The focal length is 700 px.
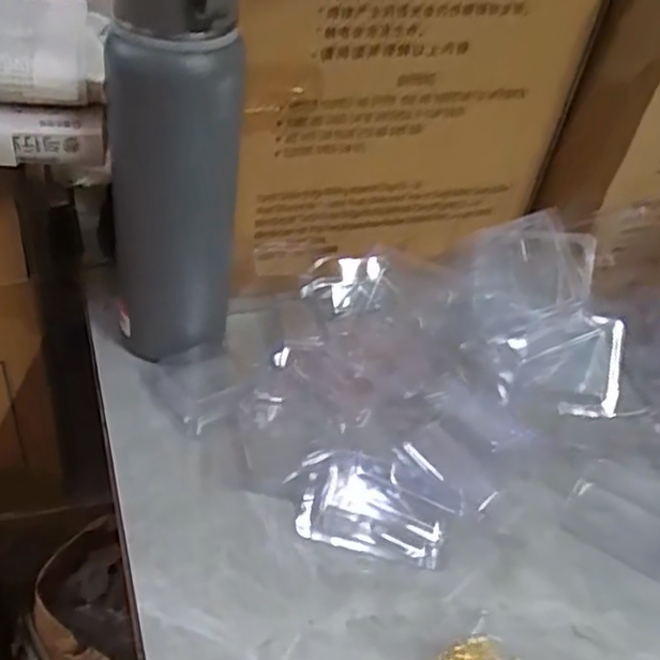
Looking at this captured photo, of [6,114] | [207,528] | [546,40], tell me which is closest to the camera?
[207,528]

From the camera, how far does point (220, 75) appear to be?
0.433 meters

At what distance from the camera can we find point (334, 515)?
432 millimetres

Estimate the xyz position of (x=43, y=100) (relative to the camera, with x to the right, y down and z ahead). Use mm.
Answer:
(-189, -144, 473)

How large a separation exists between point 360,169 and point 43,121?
0.243 metres

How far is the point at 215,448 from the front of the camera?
46.6 centimetres

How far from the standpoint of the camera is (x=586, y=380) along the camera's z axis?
545 millimetres

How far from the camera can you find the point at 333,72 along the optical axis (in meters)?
0.545

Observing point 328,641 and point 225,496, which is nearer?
point 328,641

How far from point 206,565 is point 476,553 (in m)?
0.168

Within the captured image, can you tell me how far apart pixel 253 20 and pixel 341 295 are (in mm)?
197

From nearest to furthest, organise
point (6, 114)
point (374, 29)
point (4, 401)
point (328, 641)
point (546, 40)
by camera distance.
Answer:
point (328, 641), point (6, 114), point (374, 29), point (546, 40), point (4, 401)

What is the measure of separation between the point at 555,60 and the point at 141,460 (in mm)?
431

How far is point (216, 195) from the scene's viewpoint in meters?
0.468

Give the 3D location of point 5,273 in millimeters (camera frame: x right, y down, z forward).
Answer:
(-286, -47, 605)

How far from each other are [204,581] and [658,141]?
48.2cm

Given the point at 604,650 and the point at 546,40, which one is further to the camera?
the point at 546,40

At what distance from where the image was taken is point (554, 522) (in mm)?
461

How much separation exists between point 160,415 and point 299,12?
0.284 m

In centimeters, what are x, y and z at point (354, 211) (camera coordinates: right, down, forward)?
(1.5, -9.1, 62.3)

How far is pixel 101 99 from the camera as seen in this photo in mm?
486

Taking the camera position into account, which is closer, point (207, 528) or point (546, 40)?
point (207, 528)

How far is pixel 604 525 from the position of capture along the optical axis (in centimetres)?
46.5
